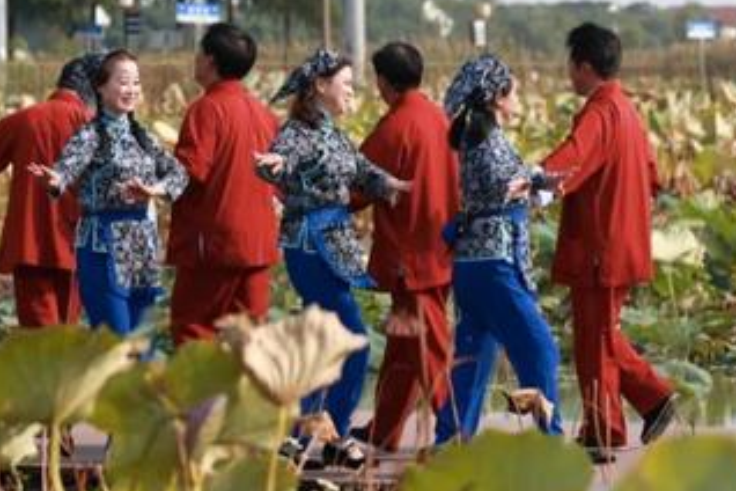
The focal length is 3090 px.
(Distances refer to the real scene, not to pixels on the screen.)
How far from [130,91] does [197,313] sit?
689mm

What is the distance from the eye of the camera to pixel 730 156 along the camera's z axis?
18.3 meters

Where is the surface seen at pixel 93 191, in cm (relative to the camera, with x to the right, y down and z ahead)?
(-78, -16, 881)

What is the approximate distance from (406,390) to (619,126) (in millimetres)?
925

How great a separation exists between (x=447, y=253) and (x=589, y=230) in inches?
15.5

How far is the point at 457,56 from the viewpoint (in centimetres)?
3772

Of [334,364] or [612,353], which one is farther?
[612,353]

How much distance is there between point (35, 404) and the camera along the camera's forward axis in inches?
103

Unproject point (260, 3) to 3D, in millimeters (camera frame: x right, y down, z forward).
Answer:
(-2419, -5439, 69310)

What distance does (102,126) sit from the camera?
885 cm

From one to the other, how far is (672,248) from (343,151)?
418cm

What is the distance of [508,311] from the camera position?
8.29m

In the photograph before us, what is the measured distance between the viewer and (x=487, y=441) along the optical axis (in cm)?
274

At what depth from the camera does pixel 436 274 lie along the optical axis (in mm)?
8495

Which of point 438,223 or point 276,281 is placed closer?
point 438,223

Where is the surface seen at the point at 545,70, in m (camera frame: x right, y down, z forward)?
(2.25, -2.23, 39.35)

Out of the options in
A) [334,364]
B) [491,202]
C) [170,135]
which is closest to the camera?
[334,364]

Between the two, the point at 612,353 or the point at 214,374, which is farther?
the point at 612,353

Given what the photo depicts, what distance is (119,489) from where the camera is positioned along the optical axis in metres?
2.93

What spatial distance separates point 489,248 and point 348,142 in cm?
52

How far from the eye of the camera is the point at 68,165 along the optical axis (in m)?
8.73

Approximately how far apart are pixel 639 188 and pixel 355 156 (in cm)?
79

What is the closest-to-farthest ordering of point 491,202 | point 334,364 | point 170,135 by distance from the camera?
1. point 334,364
2. point 491,202
3. point 170,135
